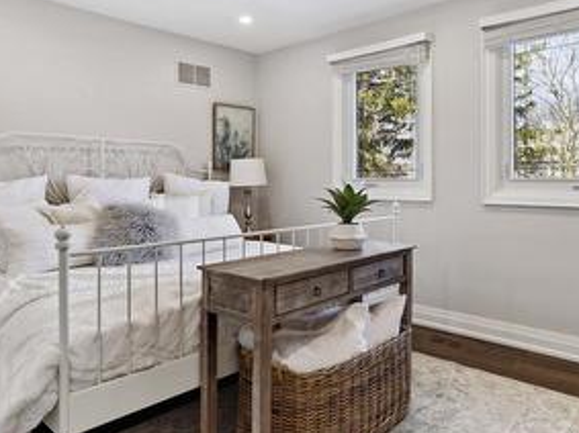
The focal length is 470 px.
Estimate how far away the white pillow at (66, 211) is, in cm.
276.6
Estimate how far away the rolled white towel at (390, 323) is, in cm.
219.1
